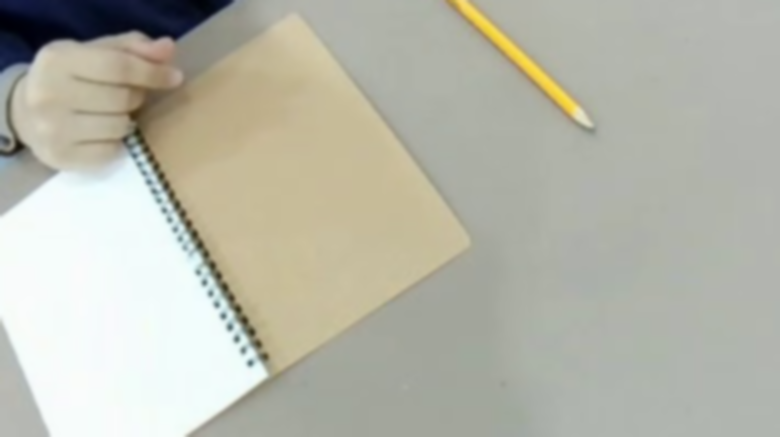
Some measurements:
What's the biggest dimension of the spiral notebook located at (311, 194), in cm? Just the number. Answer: 27.5
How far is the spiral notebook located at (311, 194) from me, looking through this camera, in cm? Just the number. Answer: 47.0
